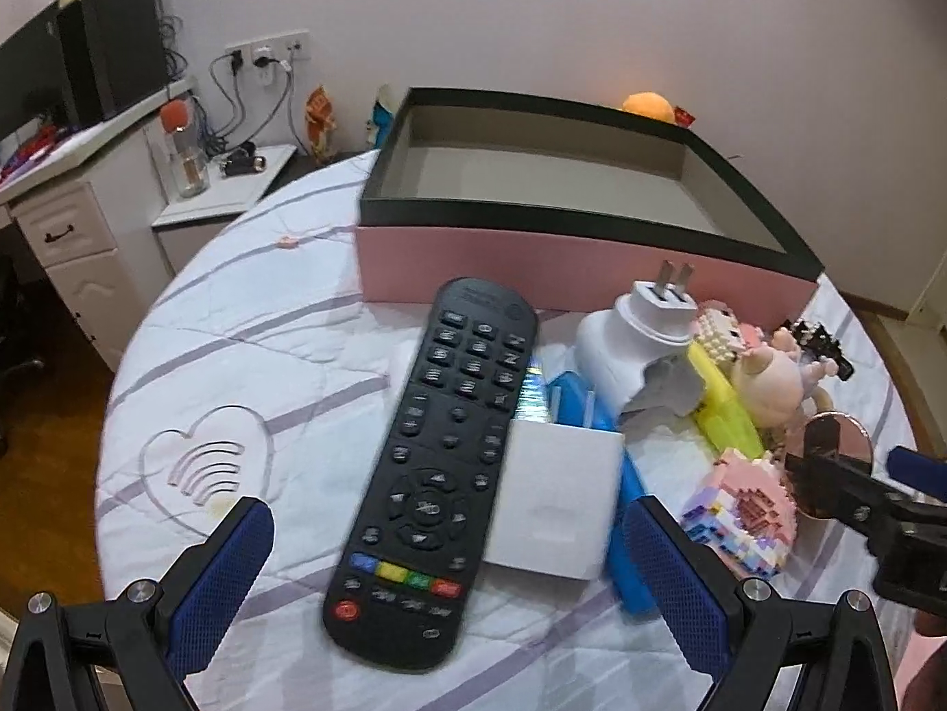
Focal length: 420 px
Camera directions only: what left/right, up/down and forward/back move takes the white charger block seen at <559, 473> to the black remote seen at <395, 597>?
left by 5.2 centimetres / down by 3.6 centimetres / back by 1.4 centimetres
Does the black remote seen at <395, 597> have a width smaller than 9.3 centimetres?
yes
